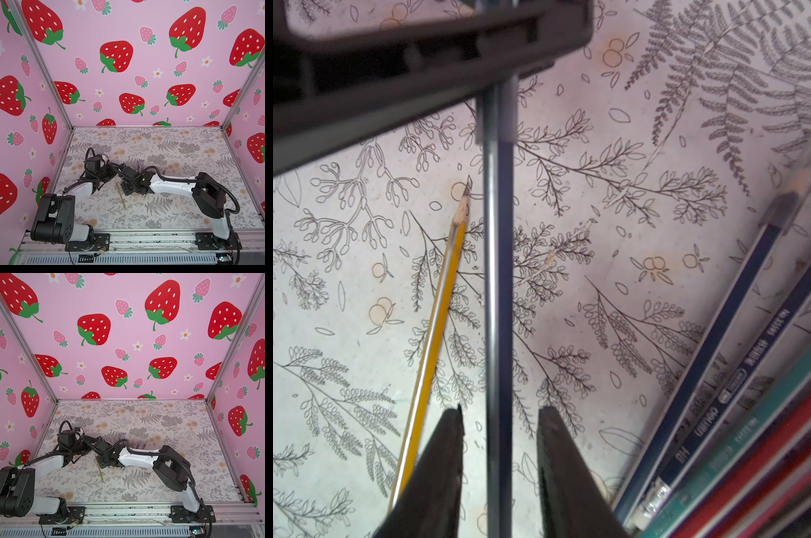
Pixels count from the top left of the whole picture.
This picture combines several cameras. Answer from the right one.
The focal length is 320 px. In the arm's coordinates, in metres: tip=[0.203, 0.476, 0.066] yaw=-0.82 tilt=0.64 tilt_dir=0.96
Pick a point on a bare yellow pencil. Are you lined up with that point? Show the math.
Bare yellow pencil: at (438, 333)
Where the gripper would land if lowered vertically: (499, 431)
Offset right in the image ≈ -0.035 m
Offset up in the image ≈ 0.022 m
Image right, in the arm's axes = (cos(yaw), sin(yaw)) = (cos(-0.82), sin(-0.82)) = (0.682, -0.731)
Image up, in the arm's axes = (-sin(yaw), cos(yaw)) = (0.731, 0.682)
Move = offset right × image right + offset up × image up = -0.035 × (0.682, -0.731) + 0.022 × (0.731, 0.682) = (-0.008, 0.041) m
New position = tip + move = (0.203, 0.476) + (-0.008, 0.041) = (0.195, 0.517) m
Distance to move = √((-0.008)² + 0.041²) = 0.042 m
Lined up (within 0.02 m)? 0.042 ≥ 0.02, so no
